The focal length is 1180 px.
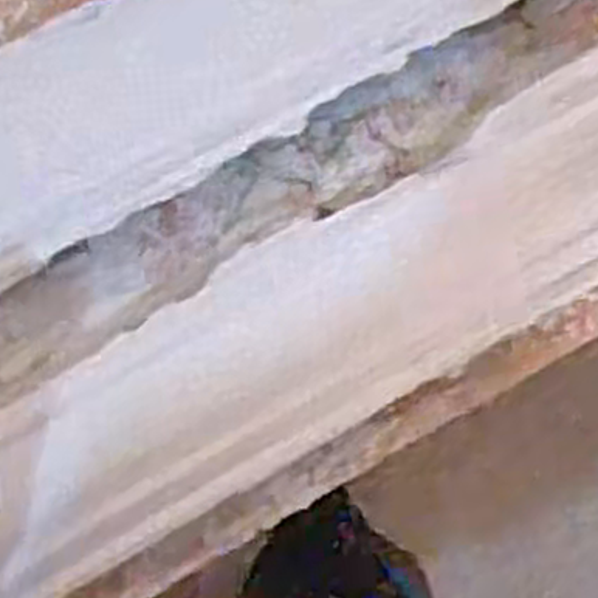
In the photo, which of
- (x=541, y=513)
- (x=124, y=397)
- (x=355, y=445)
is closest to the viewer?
(x=124, y=397)

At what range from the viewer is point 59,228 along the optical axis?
1.895 feet

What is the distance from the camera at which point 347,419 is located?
58.4 centimetres

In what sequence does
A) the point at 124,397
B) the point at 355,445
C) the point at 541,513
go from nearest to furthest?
the point at 124,397
the point at 355,445
the point at 541,513

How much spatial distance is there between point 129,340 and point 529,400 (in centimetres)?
107.5

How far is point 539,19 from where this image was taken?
0.647 meters

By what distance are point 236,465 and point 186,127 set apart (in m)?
0.165

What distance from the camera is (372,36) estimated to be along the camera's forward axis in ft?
1.968

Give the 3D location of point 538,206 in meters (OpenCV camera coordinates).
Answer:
(0.114, -0.045, 0.579)

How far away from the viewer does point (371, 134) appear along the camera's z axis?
633 mm

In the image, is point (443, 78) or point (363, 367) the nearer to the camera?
point (363, 367)

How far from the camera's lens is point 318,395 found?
0.581m

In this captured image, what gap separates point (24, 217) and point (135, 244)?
7.0 centimetres

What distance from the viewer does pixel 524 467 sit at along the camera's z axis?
154.6cm

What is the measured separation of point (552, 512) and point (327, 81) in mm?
1072

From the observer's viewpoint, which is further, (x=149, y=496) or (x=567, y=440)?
(x=567, y=440)

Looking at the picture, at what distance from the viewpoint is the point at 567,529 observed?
1.544 metres

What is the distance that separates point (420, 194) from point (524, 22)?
0.452 feet

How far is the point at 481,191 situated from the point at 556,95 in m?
0.062

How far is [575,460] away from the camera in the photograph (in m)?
1.560

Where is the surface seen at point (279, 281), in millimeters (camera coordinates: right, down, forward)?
(-9, -9, 571)

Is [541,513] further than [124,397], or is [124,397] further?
[541,513]

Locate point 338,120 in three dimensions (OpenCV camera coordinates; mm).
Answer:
(21, -96, 637)
